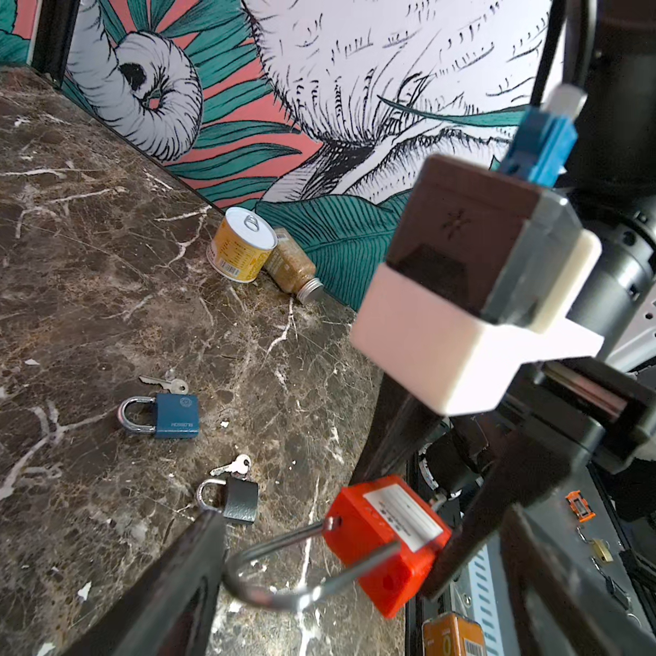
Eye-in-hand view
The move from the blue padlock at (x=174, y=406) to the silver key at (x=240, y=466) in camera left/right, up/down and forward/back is 53 mm right, 54 mm down and 14 mm forward.
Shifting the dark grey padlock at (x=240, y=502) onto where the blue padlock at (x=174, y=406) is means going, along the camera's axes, 63 mm left, 71 mm up and 16 mm forward.
